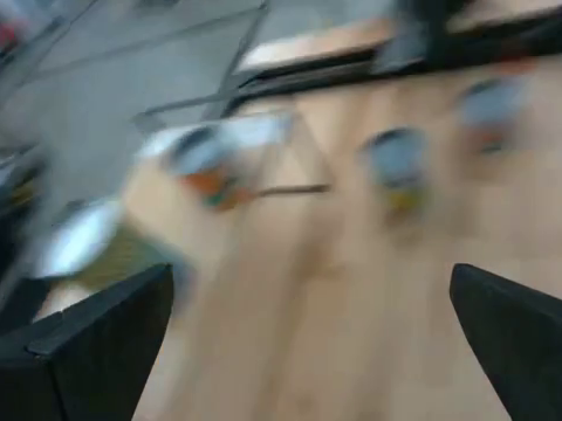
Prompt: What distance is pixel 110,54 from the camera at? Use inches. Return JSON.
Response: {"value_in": 152.6}

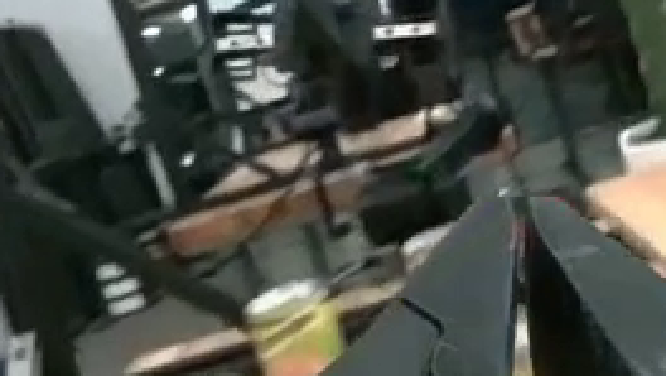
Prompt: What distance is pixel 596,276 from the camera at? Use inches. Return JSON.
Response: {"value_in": 3.2}

